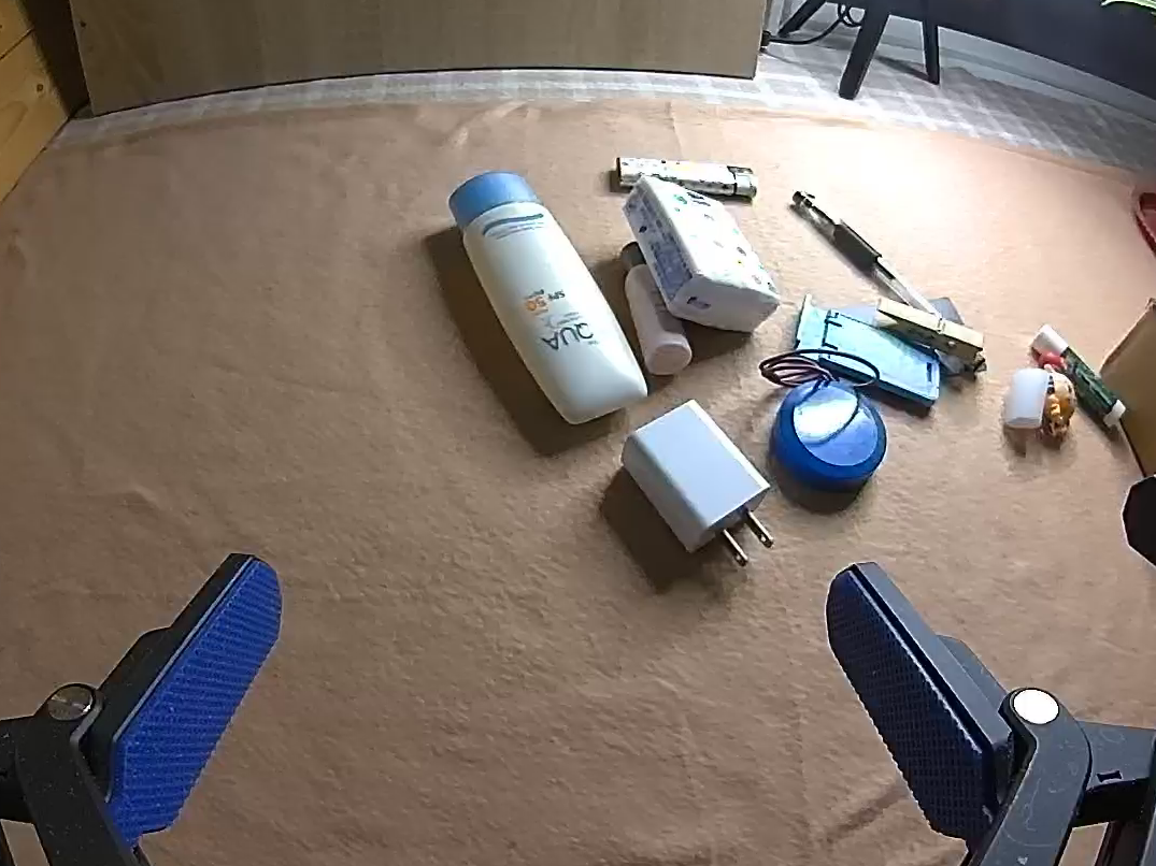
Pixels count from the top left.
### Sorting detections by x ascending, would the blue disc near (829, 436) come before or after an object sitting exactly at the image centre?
after

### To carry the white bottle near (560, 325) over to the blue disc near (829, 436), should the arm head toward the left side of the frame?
no

